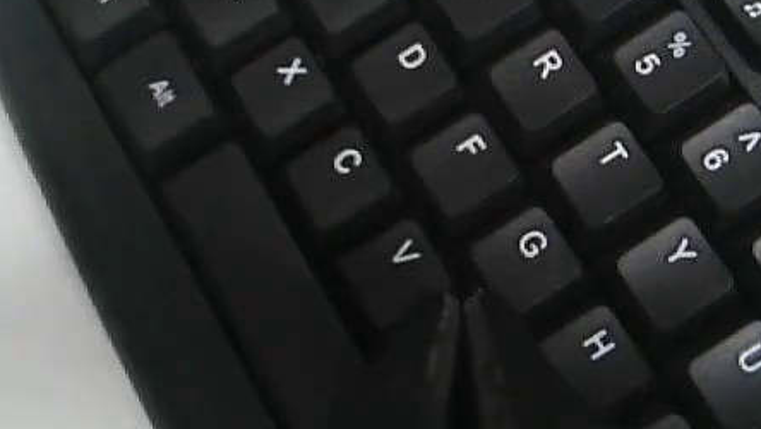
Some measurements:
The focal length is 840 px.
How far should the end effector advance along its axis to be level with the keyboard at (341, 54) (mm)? 45 mm
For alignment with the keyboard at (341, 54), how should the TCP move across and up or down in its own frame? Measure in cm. left by 2.0 cm, then up by 4.0 cm
